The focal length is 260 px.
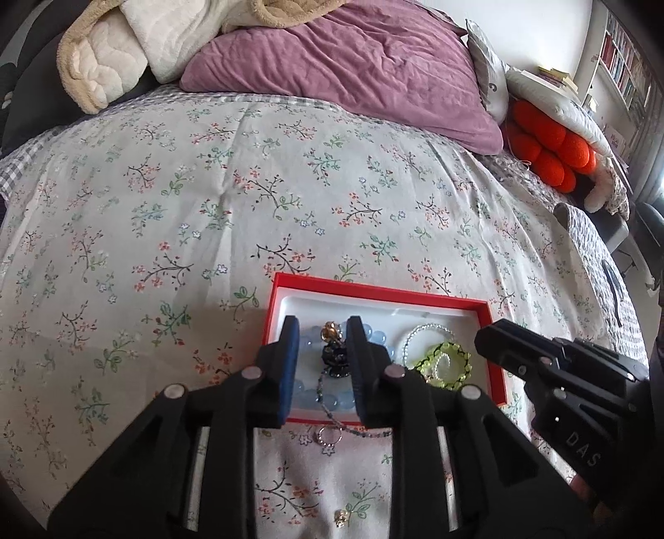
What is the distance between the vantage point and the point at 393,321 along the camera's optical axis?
0.591ft

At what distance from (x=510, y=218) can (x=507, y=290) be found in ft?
0.47

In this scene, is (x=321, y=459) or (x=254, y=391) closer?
(x=254, y=391)

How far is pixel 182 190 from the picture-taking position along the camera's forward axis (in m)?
0.25

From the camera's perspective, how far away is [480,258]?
0.29 m

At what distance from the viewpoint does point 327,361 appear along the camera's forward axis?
0.487ft

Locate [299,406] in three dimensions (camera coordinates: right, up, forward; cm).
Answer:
(-1.2, -8.2, 12.7)

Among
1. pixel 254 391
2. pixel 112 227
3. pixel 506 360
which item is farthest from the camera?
pixel 112 227

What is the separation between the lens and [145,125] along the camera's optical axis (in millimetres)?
282

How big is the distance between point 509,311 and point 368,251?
0.665 ft

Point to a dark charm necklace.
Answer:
(334, 359)

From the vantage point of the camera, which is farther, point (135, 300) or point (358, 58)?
point (358, 58)

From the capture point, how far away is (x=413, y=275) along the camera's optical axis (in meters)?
0.25

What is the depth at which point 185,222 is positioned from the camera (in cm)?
22.9

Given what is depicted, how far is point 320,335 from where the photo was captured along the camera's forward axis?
160 millimetres

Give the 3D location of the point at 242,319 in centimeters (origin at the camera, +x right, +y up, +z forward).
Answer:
(-6.3, -4.7, 19.4)

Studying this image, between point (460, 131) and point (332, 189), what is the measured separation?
1.522 feet

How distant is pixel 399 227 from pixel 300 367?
20.9cm
